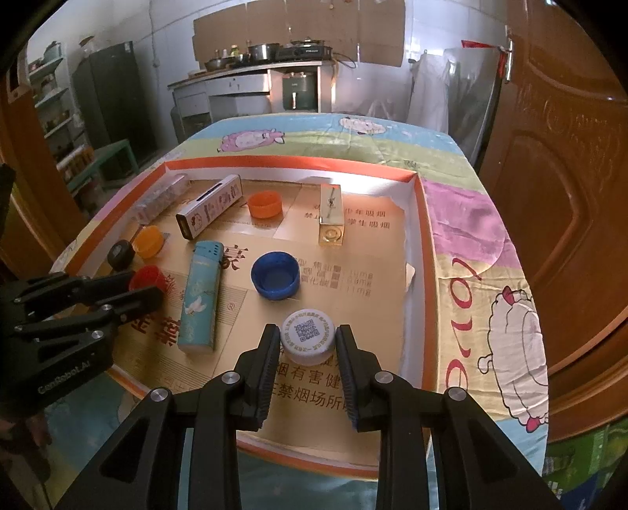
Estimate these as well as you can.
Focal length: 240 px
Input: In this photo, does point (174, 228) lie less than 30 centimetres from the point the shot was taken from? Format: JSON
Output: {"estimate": true}
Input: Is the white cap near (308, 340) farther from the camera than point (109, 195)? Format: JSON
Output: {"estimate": false}
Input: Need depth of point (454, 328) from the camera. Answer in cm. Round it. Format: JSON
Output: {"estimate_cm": 14}
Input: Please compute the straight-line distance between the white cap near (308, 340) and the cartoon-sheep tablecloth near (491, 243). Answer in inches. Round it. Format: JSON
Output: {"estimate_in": 8}
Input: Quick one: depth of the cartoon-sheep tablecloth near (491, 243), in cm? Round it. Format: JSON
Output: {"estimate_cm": 18}
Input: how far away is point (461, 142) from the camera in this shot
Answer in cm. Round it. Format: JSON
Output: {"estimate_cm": 105}
